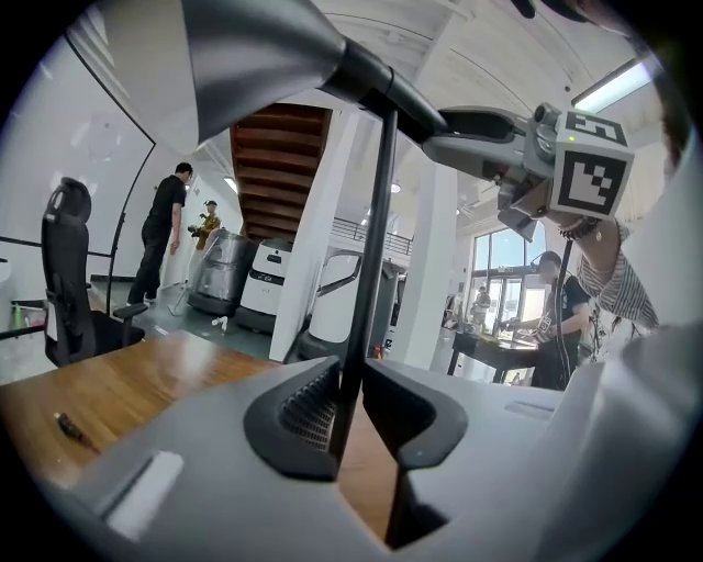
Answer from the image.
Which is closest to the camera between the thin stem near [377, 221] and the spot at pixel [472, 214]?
thin stem near [377, 221]

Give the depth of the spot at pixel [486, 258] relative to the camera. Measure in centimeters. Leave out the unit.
622.1

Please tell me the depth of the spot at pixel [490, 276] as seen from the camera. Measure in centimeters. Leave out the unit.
584.1

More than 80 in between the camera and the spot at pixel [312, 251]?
No.

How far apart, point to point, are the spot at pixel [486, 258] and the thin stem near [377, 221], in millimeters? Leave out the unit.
8619

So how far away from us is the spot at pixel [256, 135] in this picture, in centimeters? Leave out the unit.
152.9

